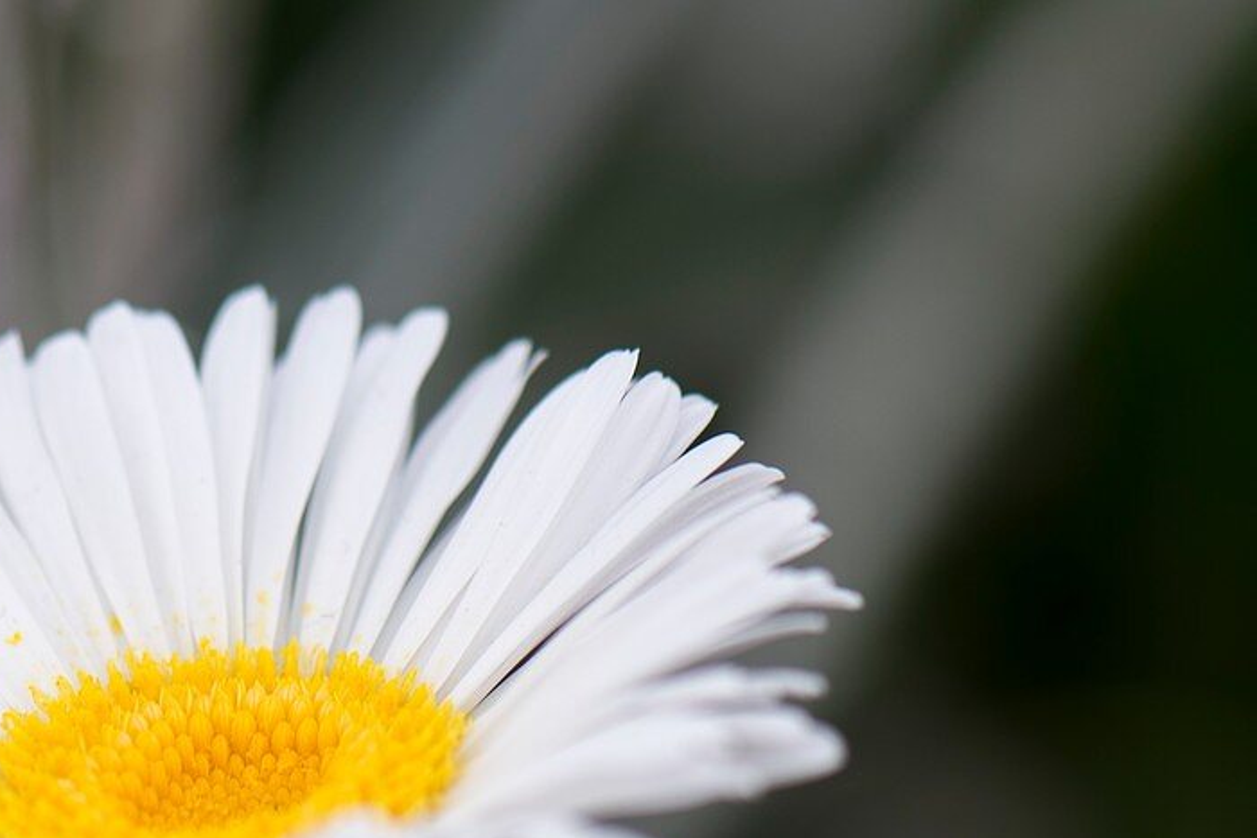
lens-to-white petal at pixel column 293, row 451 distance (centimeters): 9.8
